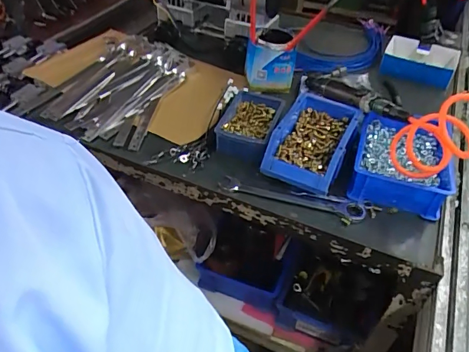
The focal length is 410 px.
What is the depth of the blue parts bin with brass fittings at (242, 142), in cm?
74.8
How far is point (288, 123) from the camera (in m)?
0.664
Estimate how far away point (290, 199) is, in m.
0.645
